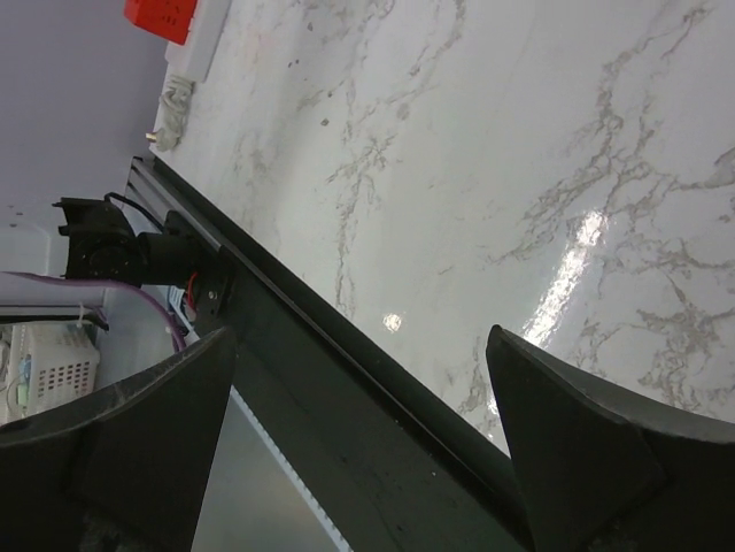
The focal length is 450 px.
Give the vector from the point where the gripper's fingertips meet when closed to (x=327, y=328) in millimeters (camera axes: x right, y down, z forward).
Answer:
(-31, 24, 247)

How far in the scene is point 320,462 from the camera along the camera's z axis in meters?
0.380

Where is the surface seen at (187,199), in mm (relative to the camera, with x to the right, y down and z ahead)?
(-243, -106, 613)

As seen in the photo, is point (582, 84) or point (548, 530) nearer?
point (548, 530)

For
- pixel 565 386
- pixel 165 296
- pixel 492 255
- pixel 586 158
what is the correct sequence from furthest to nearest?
pixel 165 296 > pixel 492 255 > pixel 586 158 > pixel 565 386

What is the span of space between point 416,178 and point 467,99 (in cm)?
6.4

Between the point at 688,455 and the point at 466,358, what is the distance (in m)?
0.238

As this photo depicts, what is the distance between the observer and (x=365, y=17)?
375 millimetres

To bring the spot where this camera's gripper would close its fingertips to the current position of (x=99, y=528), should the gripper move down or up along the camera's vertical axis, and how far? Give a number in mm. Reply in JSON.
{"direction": "down", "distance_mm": 21}

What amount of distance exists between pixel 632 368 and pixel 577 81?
0.160 metres

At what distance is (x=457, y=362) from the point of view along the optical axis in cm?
29.7

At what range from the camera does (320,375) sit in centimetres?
38.9

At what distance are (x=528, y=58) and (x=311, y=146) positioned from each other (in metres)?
0.210

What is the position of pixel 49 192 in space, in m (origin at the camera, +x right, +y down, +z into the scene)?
(-0.506, -0.135, 0.713)

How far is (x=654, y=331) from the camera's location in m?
0.220

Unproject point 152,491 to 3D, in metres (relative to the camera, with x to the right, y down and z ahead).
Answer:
(-0.044, 0.044, 0.092)

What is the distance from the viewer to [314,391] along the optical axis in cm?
39.3

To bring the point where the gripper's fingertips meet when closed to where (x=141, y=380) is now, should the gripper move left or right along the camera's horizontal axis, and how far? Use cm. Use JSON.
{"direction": "left", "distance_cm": 4.8}

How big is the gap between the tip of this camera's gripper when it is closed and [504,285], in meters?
0.156

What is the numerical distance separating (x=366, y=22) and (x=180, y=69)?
1.046 ft

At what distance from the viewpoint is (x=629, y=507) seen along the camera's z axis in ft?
0.232

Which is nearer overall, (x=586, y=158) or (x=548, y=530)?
(x=548, y=530)

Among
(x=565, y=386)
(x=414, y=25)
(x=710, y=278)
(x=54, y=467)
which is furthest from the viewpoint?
(x=414, y=25)

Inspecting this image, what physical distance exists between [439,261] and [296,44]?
28.2cm

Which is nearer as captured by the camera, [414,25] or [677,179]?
[677,179]

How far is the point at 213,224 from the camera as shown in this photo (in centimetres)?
55.8

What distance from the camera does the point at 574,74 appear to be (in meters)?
0.252
